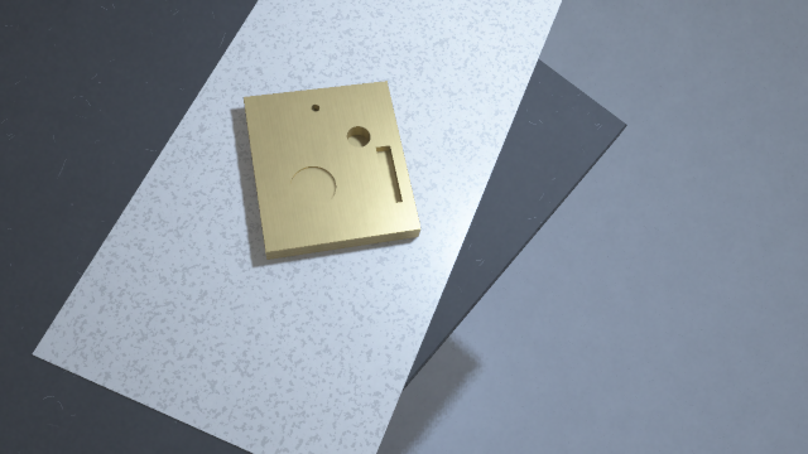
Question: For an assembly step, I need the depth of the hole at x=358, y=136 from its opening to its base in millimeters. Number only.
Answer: 19

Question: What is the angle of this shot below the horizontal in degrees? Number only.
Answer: 67

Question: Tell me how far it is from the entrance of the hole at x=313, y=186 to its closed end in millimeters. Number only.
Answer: 3

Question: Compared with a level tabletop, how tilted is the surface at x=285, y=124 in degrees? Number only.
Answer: 0

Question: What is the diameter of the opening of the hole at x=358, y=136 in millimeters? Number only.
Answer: 26

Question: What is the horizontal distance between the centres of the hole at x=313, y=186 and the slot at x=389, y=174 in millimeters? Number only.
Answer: 81

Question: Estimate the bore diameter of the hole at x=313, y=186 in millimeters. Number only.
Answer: 48

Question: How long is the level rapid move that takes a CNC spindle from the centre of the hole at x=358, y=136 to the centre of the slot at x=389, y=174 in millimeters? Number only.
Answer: 55

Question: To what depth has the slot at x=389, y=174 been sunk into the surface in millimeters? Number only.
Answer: 11

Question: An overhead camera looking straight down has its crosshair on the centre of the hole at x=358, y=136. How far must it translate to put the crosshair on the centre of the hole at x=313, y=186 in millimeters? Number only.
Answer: 77

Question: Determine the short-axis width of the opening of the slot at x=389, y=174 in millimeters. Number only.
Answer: 16

